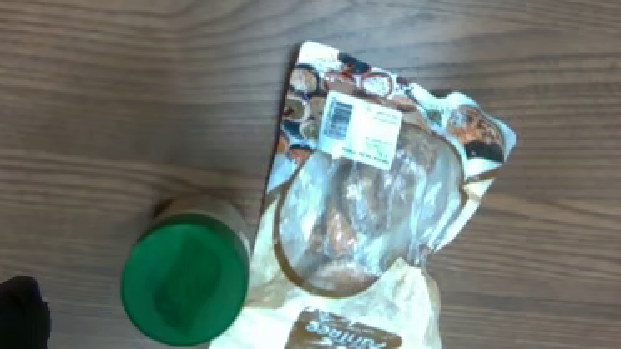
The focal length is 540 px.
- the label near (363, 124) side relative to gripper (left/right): Right.
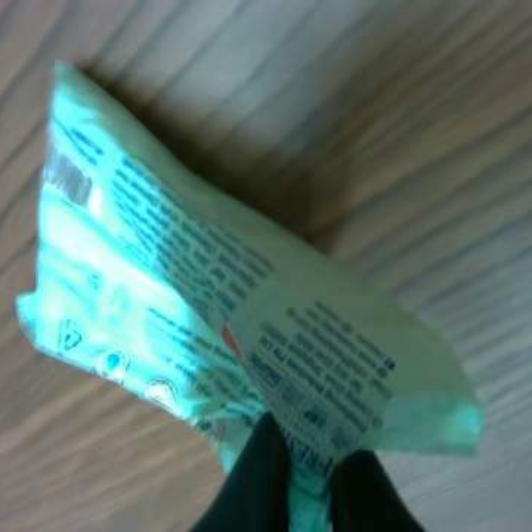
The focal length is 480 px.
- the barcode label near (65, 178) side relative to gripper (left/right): Left.
